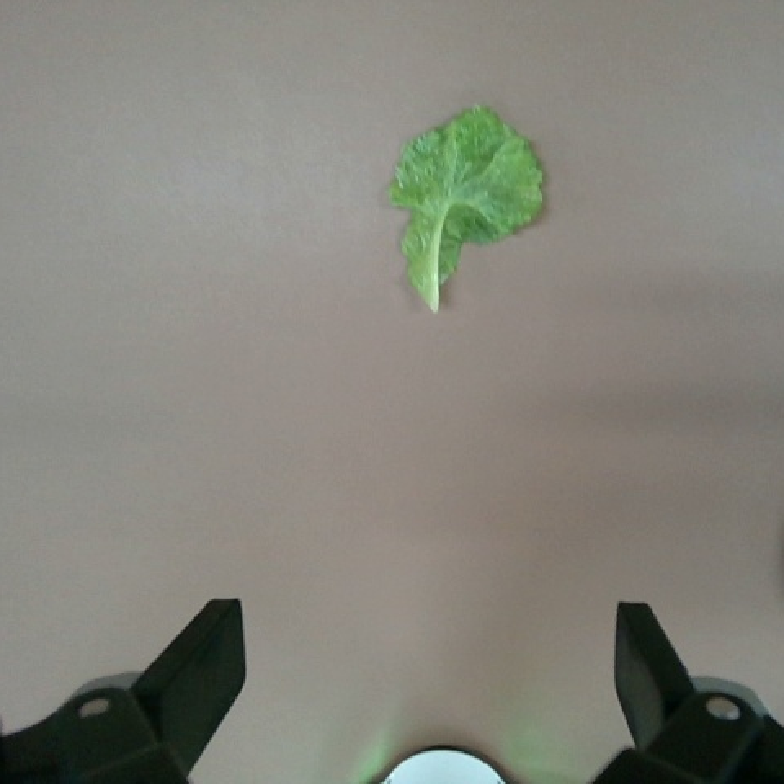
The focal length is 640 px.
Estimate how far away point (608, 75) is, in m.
0.53
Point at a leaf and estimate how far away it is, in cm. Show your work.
Position in the image: (469, 178)
Edges: (402, 245), (519, 135)
Size in pixels = √((519 - 402)² + (245 - 135)²) = 161 px
Physical size ≈ 13.6 cm
Depth = focal length × physical size / size in pixels = 640 × 13.6 / 161 = 54.1 cm
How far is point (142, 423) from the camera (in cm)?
62.3
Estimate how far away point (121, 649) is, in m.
0.69
